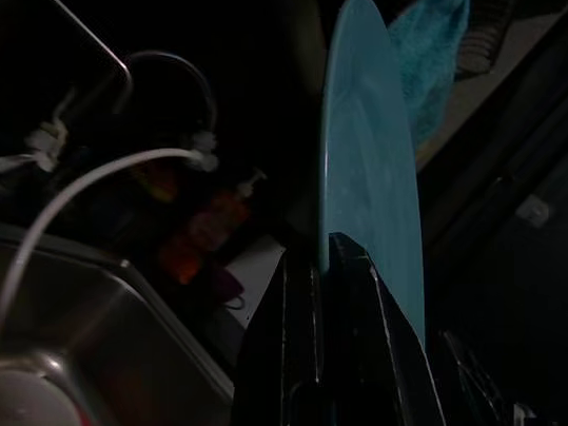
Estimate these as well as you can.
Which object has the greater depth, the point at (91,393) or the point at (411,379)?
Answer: The point at (91,393).
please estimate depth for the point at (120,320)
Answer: 684 mm.
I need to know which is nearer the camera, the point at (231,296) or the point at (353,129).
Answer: The point at (353,129).
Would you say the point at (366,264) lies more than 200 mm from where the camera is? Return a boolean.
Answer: False
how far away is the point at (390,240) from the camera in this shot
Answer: 217 mm.
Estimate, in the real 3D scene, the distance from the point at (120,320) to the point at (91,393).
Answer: 115 mm.
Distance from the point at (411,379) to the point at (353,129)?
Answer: 121 mm.
